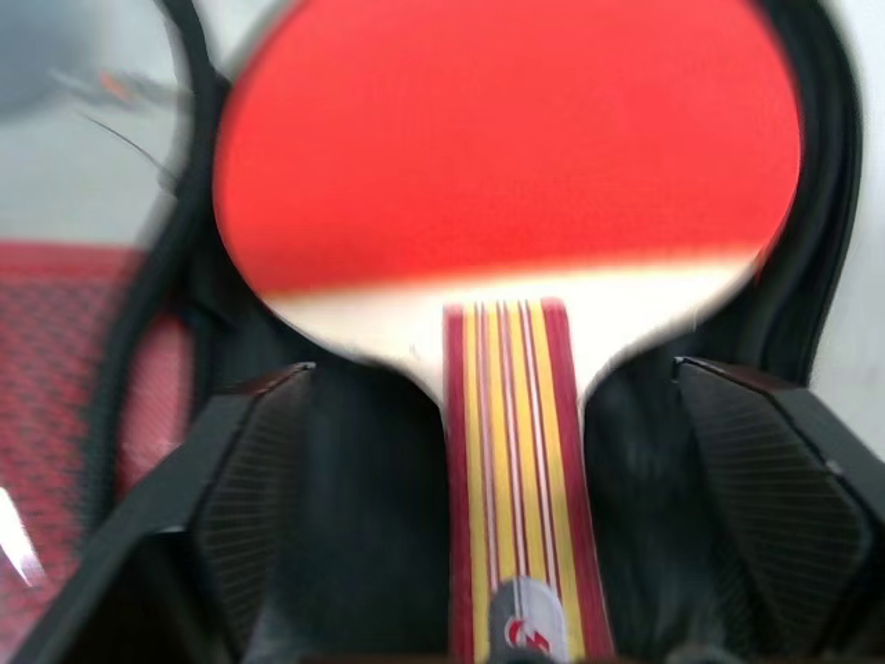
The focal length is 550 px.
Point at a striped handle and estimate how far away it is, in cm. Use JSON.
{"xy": [527, 588], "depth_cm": 9.2}
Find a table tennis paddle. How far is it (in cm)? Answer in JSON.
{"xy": [484, 194], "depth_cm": 14.3}
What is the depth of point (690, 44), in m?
0.15
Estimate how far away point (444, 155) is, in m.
0.15
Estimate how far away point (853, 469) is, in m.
0.06
